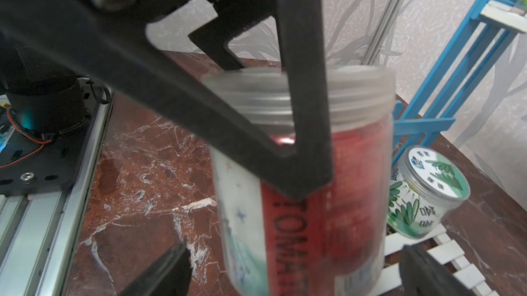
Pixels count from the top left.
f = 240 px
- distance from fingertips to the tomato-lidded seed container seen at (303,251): 1.5 cm.
